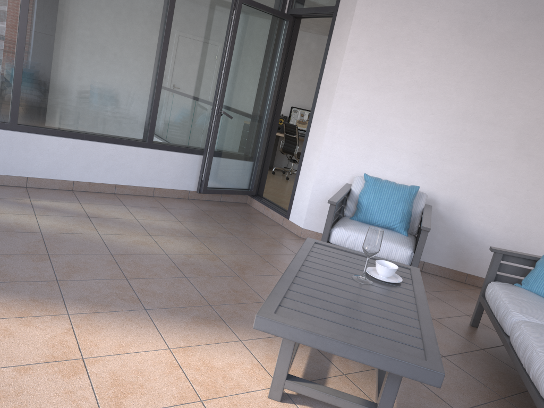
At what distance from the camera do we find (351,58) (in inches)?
169

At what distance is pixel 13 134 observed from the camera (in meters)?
4.16

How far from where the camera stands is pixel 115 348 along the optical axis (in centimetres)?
220

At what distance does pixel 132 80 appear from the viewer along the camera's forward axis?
4595 mm

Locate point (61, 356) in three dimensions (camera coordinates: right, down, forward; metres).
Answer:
(-0.92, 0.67, 2.06)

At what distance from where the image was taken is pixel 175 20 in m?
4.63

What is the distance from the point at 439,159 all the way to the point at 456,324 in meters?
1.56

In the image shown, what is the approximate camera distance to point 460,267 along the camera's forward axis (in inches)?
173

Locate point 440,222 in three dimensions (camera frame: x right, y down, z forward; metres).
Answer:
(1.56, 0.17, 4.36)

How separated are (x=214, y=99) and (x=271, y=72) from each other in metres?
0.76

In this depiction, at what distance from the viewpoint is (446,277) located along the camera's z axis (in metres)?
4.43

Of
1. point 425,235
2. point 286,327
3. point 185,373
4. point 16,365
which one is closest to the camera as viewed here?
point 286,327

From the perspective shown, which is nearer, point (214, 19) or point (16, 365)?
point (16, 365)

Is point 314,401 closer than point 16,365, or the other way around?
point 16,365

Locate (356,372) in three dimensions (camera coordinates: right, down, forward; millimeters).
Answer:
(443, 879, 2463)

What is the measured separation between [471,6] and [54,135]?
3.87 m

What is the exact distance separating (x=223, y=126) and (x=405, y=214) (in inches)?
82.9

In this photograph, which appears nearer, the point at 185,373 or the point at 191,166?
the point at 185,373

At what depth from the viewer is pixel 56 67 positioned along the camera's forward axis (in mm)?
4224

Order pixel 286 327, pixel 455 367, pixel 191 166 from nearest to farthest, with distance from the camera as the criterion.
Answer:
pixel 286 327
pixel 455 367
pixel 191 166

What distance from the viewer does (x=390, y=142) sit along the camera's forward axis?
171 inches

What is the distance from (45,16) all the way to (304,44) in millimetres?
5822

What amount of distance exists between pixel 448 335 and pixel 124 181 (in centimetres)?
333
